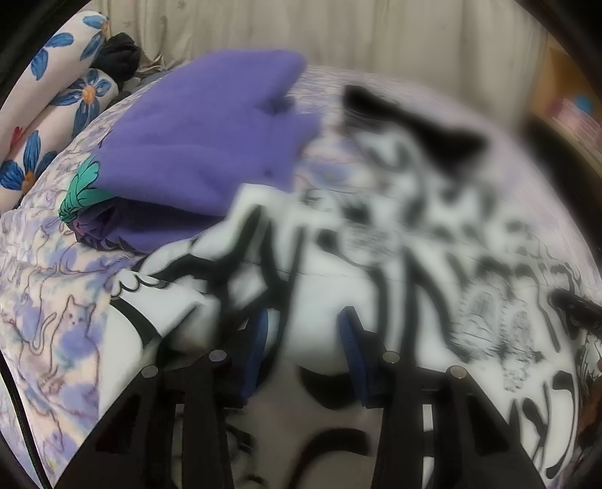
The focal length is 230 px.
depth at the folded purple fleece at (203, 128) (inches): 6.2
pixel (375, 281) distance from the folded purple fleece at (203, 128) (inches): 6.8
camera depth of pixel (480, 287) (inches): 5.3
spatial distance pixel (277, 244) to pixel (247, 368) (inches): 3.1
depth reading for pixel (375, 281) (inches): 5.3
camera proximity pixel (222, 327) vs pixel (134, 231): pixel (222, 327)
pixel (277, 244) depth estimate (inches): 5.4
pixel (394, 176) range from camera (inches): 8.6
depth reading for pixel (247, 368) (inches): 2.9
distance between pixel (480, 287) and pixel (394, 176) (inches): 5.5
